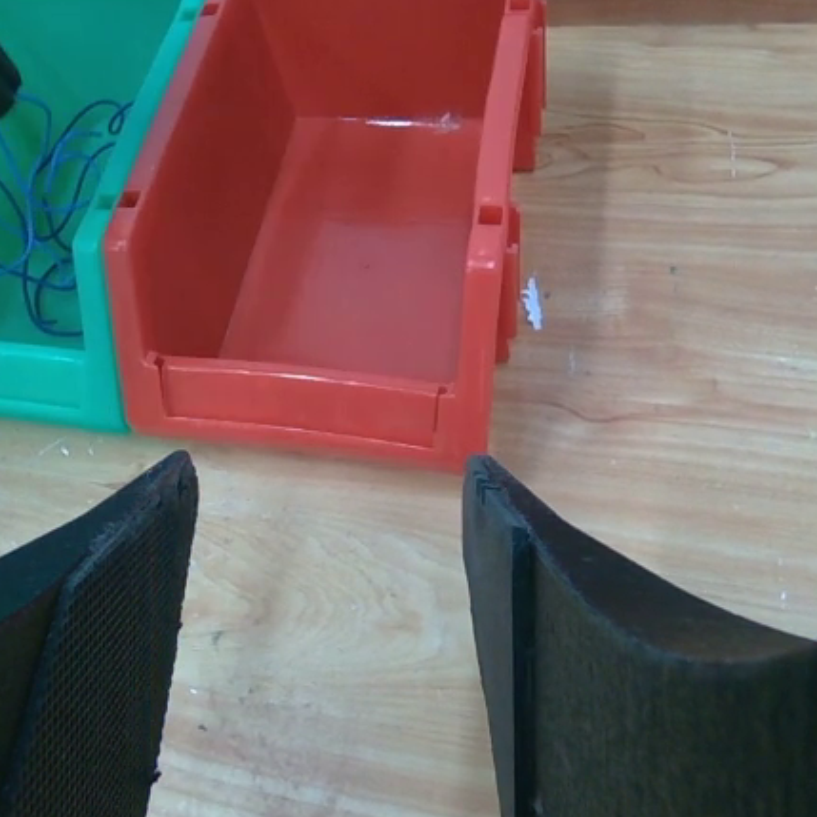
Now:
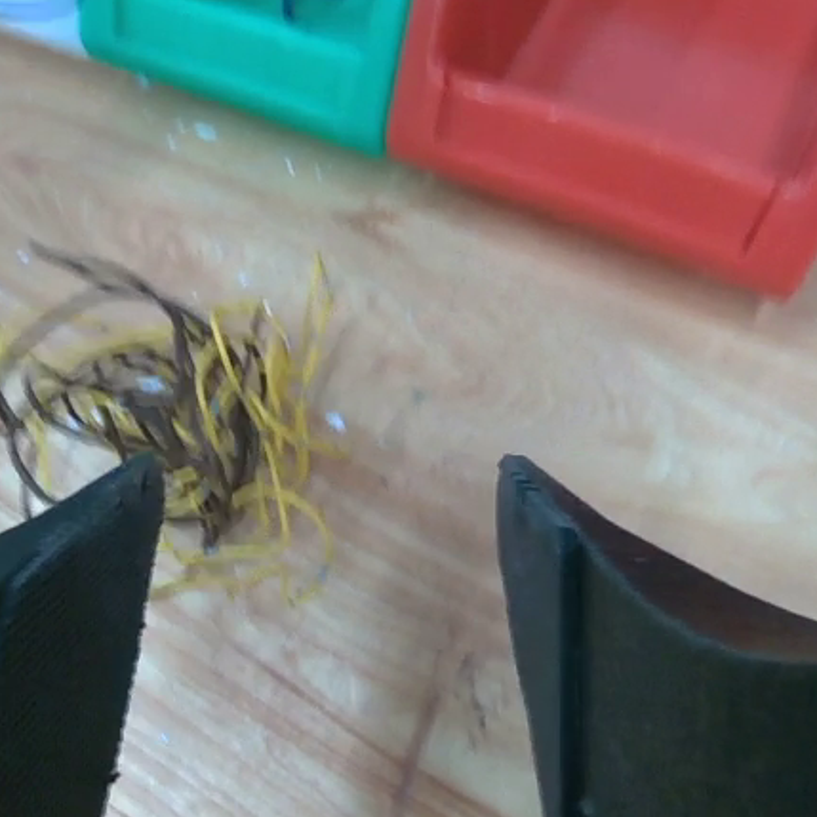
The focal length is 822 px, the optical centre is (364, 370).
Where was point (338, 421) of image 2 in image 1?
hidden
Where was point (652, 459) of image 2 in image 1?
[424, 636]
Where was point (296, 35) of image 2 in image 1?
[29, 351]
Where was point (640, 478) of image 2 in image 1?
[418, 655]
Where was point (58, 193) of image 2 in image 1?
out of view
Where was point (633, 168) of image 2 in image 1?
[328, 399]
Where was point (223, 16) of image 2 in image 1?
out of view
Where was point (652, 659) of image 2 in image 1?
on the gripper
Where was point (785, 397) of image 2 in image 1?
hidden
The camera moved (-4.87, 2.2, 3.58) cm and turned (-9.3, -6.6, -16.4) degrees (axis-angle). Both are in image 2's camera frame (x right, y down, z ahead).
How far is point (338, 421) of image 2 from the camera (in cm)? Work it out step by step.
Same point in image 1: hidden, so can't triangulate
Depth by eye ≈ 24.2 cm
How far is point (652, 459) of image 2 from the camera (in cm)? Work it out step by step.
Same point in image 1: (424, 636)
Lens distortion: small
Corrected for the turn = (424, 636) rotated by (9.3, 6.6, 16.4) degrees = (458, 517)
Shift in x = 458 - 652 = -194 px
Pixels from centre = 458 - 364 = 94 px
Depth = (focal length × move right - pixels from centre × move ahead) / shift = (822 × (-4.87) - 94 × 3.58) / (-194) = (-4003.14 - 336.52) / (-194) = -4339.66 / (-194) = 22.4 cm
